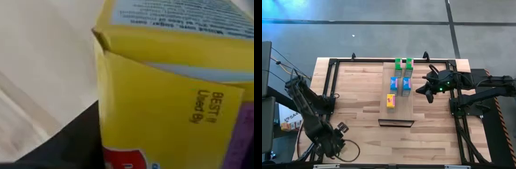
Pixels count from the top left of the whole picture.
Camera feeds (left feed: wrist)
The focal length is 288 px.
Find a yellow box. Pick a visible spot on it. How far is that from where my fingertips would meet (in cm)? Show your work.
Where the fingertips would meet: pixel (160, 109), depth ≈ 11.0 cm
Yellow box: pixel (181, 101), depth ≈ 5.7 cm
Ahead = object depth − fingertip depth = 5.7 − 11.0 = -5.3 cm
Right of the fingertips ≈ -0.1 cm
Down from the fingertips ≈ -1.1 cm
Straight-line distance = √(ahead² + right² + down²) = √((-5.3)² + (-0.1)² + (-1.1)²) = 5.4 cm
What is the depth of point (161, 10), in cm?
7.1
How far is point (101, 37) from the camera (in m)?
0.056
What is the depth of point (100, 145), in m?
0.070
